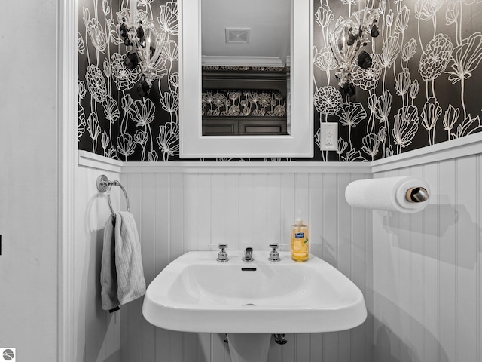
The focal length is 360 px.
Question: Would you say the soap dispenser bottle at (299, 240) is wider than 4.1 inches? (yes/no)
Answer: no

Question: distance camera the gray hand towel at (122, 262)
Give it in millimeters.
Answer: 1162 millimeters or so.

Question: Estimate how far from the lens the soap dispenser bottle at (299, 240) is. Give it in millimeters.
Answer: About 1268 millimeters.

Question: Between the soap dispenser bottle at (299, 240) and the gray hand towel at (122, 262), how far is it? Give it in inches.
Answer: I'd say 23.5 inches.

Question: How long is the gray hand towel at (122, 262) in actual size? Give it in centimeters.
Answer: It measures roughly 30.4 centimeters.

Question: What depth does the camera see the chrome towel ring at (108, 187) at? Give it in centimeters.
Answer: The chrome towel ring at (108, 187) sits about 123.9 centimeters away.

